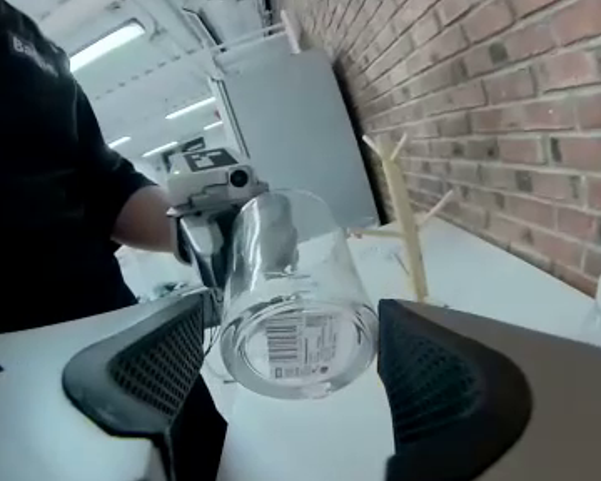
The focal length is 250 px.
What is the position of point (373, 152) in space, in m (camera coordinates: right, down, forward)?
(0.348, -0.400, 1.111)

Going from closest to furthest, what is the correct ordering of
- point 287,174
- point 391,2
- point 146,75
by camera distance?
point 391,2
point 287,174
point 146,75

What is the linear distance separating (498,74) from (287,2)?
1736mm

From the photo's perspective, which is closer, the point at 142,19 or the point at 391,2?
the point at 391,2

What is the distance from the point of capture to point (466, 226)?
63.4cm

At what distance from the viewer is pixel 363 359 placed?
11.6cm

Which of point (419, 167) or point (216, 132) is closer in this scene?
point (419, 167)

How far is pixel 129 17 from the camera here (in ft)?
4.900

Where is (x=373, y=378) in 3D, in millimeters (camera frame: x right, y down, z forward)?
(116, 226, 398)

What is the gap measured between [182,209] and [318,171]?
3.063 ft

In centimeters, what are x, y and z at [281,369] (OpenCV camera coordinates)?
(-0.7, 5.2, 9.9)

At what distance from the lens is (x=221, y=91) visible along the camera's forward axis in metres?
0.925

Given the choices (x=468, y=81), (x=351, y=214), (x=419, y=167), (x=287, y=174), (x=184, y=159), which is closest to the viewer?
(x=184, y=159)

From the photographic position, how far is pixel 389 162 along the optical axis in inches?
10.36

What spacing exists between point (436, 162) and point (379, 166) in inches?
18.08

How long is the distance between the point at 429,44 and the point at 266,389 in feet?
2.203

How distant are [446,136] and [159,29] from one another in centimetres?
247.5

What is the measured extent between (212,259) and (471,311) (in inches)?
17.82

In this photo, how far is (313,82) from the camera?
3.141 feet

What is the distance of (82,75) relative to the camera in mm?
2077

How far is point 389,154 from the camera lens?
0.258m

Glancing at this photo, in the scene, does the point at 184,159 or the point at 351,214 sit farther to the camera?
the point at 351,214

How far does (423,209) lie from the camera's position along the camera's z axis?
0.863 metres
